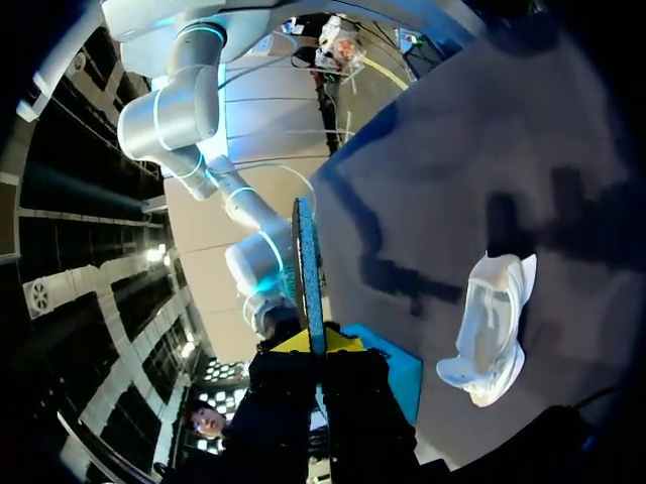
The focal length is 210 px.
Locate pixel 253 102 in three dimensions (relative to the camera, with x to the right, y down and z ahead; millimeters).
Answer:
(-751, -1619, 1899)

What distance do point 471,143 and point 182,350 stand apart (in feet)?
29.445

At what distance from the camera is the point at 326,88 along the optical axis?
209.9 cm

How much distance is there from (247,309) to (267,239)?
15.4 centimetres

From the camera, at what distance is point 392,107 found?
399 millimetres

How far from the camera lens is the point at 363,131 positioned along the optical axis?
52.7 cm

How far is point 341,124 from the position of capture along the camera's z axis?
202.5 cm

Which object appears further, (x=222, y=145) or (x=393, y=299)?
(x=222, y=145)

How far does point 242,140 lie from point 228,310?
188.2 centimetres

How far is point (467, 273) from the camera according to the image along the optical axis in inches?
12.47

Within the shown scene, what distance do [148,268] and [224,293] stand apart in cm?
544.5

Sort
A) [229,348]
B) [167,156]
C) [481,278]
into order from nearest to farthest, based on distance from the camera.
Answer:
[481,278]
[167,156]
[229,348]

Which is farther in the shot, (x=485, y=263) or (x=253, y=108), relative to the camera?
(x=253, y=108)

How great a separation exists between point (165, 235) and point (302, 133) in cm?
639.1

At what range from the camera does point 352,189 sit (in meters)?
0.658

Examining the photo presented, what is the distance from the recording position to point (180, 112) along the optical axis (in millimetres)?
219

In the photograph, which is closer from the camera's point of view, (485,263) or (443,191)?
(485,263)

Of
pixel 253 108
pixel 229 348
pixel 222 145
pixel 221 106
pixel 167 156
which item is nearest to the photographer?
pixel 167 156

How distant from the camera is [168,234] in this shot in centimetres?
587.0

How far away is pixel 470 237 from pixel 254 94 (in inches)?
99.99

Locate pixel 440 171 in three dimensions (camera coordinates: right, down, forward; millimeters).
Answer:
(222, -140, 335)

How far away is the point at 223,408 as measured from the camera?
5.755 metres

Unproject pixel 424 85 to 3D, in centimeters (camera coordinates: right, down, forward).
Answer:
(20.4, -32.0, 29.3)
